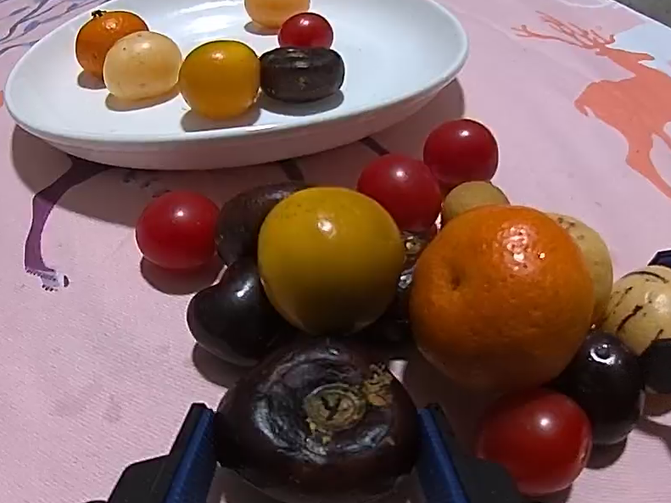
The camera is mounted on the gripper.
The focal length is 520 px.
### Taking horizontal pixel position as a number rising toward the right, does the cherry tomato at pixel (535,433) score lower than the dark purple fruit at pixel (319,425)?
No

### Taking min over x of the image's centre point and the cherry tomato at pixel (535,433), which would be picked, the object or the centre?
The centre

